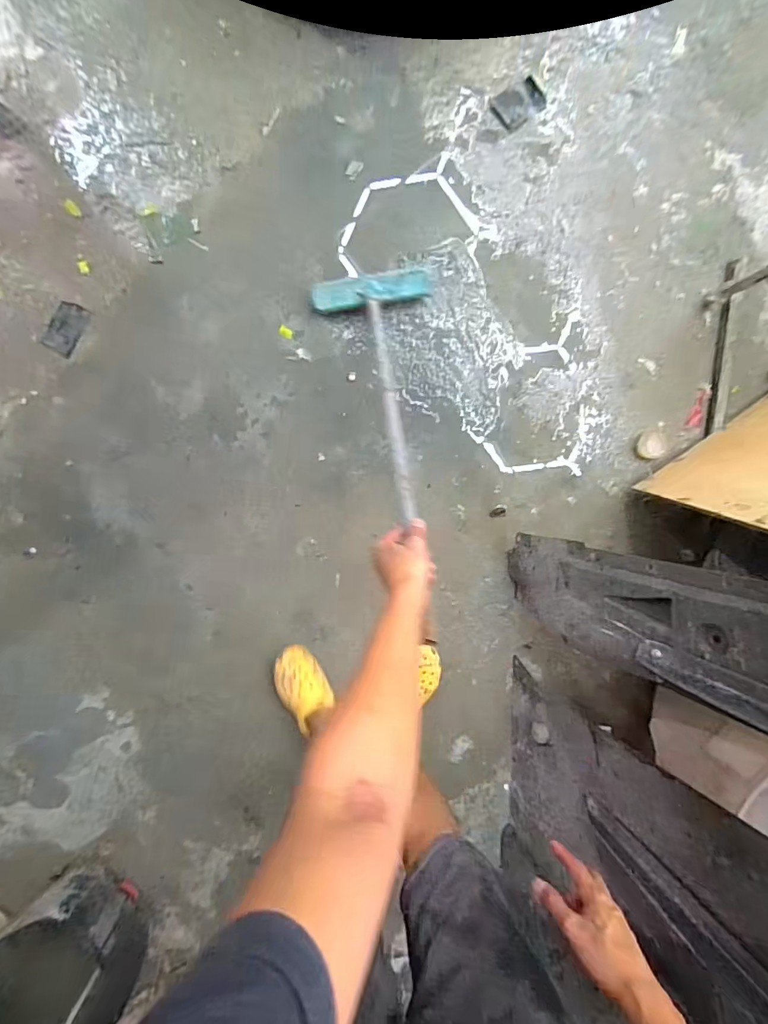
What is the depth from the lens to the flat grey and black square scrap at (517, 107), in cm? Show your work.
Edge pixels: (496, 120), (541, 88)
Actual span across the view ≈ 11.7 cm
Span in pixels = √((541 − 496)² + (120 − 88)²) = 55 px
Focal length ≈ 470 px
Depth = focal length × actual span / span in pixels = 470 × 11.7 / 55 = 100.0 cm
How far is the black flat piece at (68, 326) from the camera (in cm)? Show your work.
Edge pixels: (79, 304), (52, 351)
Actual span across the view ≈ 12.1 cm
Span in pixels = √((79 − 52)² + (351 − 304)²) = 54 px
Depth = focal length × actual span / span in pixels = 470 × 12.1 / 54 = 105.3 cm
